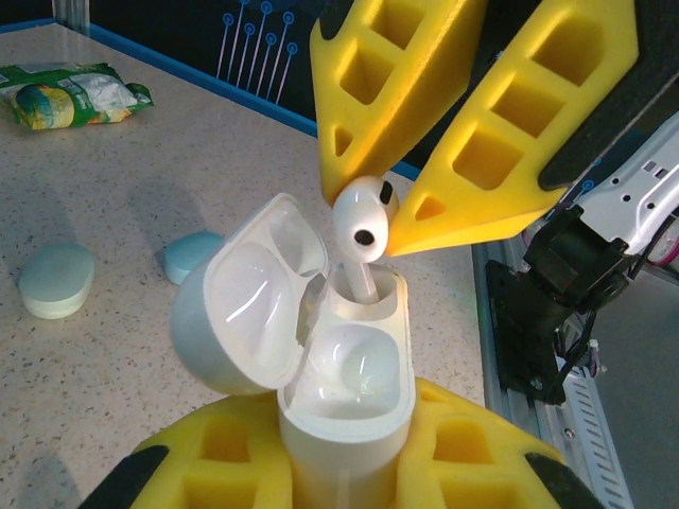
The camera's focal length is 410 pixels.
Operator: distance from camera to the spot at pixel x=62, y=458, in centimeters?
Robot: About 23.6 cm.
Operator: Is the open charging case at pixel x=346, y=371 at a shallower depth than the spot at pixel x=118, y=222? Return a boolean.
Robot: True
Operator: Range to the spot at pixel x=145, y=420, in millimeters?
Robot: I'd estimate 266 mm.
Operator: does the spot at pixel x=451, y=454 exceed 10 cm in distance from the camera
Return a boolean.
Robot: False
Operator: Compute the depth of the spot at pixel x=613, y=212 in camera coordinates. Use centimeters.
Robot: Maybe 35.8 cm.
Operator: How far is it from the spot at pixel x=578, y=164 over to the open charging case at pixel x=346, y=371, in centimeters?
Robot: Close to 5.5 cm.
